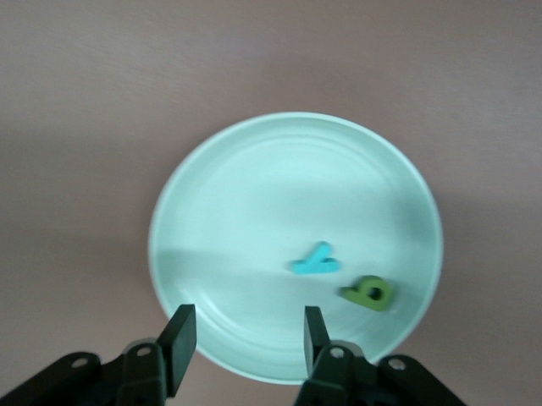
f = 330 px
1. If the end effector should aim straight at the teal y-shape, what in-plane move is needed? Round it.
Right 4 centimeters; up 1 centimeter.
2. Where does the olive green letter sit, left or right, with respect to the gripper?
Right.
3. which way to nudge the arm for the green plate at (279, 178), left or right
Right.
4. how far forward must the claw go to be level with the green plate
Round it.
8 centimeters.
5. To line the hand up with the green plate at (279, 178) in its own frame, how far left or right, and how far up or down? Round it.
Shift 2 centimeters to the right and 7 centimeters up.
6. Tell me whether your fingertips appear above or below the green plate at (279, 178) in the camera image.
In the camera image, the fingertips are below the green plate at (279, 178).
